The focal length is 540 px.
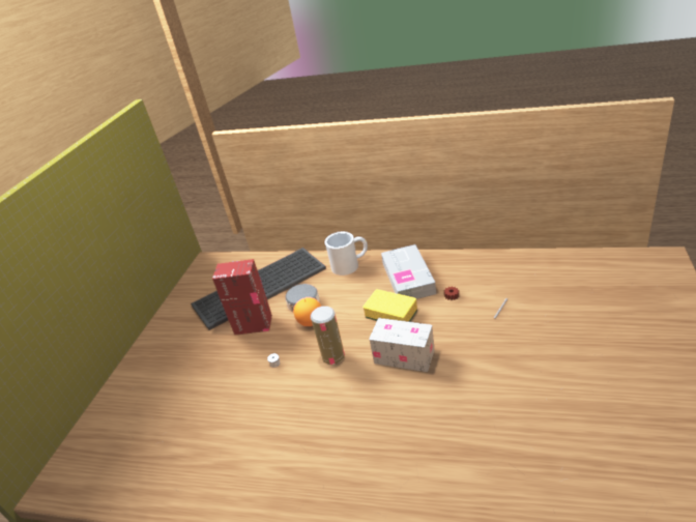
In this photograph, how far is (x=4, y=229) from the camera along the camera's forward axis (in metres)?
1.037

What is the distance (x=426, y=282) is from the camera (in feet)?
4.393

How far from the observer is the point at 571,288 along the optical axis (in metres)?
1.293

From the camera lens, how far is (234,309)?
4.290ft

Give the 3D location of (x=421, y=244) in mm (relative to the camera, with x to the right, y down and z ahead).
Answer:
(257, -56, 1911)

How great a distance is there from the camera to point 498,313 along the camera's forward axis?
4.136 feet

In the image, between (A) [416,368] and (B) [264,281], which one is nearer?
(A) [416,368]

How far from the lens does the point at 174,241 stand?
1.576 metres

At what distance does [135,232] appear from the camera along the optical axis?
4.614 ft

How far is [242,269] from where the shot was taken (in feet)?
4.145

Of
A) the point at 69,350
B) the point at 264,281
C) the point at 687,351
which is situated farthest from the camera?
the point at 264,281

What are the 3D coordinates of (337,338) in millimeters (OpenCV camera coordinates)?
(-23, 168, 1183)

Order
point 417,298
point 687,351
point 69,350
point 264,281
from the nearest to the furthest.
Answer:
point 687,351 → point 69,350 → point 417,298 → point 264,281

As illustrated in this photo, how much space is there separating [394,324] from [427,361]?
0.349 ft

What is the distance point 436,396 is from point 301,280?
539mm

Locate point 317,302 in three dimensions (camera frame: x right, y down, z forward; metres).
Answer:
(-0.074, 0.102, 1.320)

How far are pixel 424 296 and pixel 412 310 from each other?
0.253ft

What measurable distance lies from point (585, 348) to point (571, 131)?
28.14 inches

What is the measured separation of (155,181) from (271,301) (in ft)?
1.513

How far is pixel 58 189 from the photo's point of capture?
1163 mm

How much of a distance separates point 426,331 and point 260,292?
41.7 centimetres

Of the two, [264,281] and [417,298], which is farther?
[264,281]
